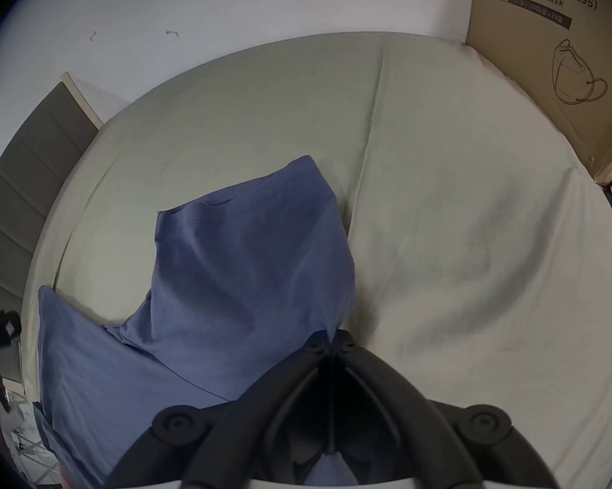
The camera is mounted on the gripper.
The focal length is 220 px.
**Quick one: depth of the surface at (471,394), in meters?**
0.091 meters

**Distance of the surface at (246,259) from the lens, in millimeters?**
164 millimeters

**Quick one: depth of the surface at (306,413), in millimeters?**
67 millimeters

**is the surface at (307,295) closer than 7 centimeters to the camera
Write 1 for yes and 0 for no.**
0

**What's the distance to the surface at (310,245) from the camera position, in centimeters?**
15.4 centimeters

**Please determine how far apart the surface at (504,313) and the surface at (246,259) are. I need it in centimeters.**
19.4 centimeters

